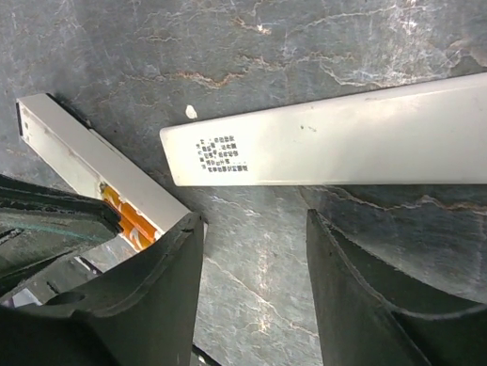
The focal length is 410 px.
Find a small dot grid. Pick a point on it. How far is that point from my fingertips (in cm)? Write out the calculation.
Where the fingertips would meet: pixel (254, 219), depth ≈ 14.9 cm
Small dot grid: pixel (220, 157), depth ≈ 17.4 cm
Forward = object depth - fingertip depth = 17.4 - 14.9 = 2.5 cm
Right of the fingertips ≈ -1.5 cm
Down from the fingertips ≈ -2.3 cm
Distance = √(forward² + right² + down²) = √(2.5² + (-1.5)² + (-2.3)²) = 3.7 cm
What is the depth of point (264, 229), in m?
0.173
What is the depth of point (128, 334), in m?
0.065
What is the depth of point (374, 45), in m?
0.117
